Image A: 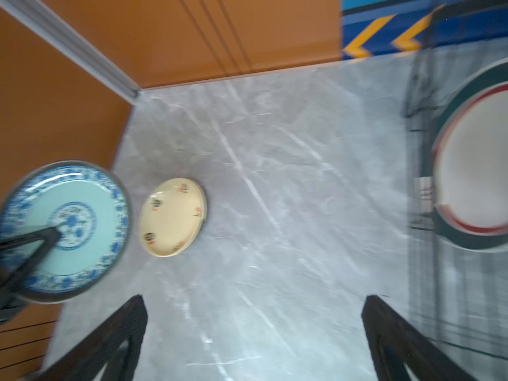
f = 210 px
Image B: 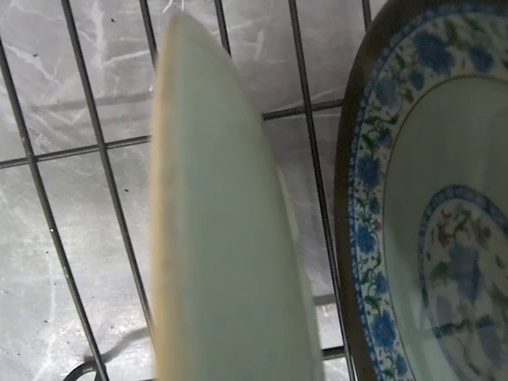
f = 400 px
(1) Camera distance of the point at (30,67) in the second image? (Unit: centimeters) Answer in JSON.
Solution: {"estimate_cm": 17.6}
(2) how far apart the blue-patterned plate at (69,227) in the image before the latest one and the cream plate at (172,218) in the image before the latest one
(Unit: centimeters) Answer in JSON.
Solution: {"estimate_cm": 19.7}
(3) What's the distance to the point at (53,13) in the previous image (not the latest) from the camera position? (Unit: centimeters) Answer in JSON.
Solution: {"estimate_cm": 47.2}
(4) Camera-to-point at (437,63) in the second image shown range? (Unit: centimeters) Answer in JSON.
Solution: {"estimate_cm": 9.4}
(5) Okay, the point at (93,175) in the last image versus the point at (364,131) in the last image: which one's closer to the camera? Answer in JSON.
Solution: {"estimate": "point at (364,131) in the last image"}
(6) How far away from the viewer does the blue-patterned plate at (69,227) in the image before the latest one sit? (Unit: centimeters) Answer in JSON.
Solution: {"estimate_cm": 27.3}
